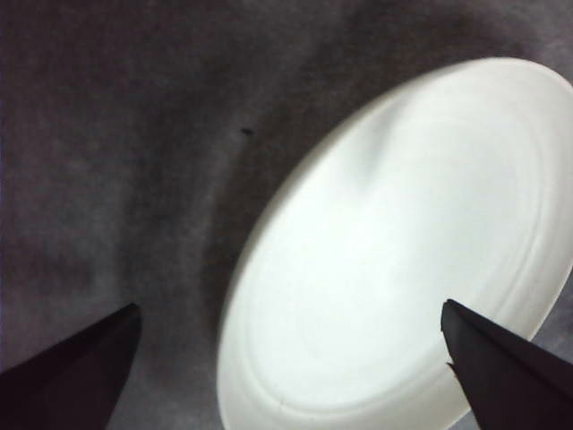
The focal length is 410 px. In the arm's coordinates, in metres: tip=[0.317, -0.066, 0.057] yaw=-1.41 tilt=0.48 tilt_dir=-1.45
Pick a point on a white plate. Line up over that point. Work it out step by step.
White plate: pixel (403, 260)
Spot straight below the gripper: (256, 268)
Offset right in the picture ≈ 0.076 m
Offset up in the picture ≈ -0.017 m
Picture right, in the arm's axes = (cos(yaw), sin(yaw)) = (cos(-1.41), sin(-1.41)) = (0.160, -0.987)
Picture up, in the arm's axes = (-sin(yaw), cos(yaw)) = (0.987, 0.160)
Move = offset right × picture right + offset up × picture up = 0.076 × (0.160, -0.987) + (-0.017) × (0.987, 0.160) = (-0.005, -0.078) m
Target = tip + move = (0.317, -0.066) + (-0.005, -0.078) = (0.312, -0.144) m
Length of the move = √((-0.005)² + (-0.078)²) = 0.078 m
Lined up before moving (within 0.02 m)? 0.078 ≥ 0.02, so no
